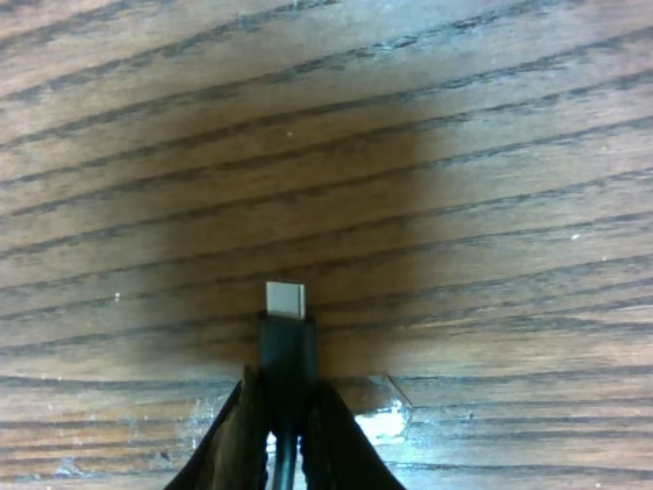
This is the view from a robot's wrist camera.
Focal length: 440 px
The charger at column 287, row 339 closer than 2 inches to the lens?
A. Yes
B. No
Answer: B
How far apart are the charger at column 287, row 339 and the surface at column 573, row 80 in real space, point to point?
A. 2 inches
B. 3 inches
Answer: B
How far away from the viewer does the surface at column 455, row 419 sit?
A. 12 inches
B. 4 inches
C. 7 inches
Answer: B
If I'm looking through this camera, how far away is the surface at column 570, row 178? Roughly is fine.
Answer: 3 inches
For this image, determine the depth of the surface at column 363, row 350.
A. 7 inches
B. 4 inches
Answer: B
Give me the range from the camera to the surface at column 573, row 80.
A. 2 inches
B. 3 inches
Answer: B
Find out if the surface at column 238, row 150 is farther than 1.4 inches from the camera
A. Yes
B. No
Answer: A
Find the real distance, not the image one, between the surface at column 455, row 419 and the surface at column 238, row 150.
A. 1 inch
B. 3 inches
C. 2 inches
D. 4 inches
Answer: B
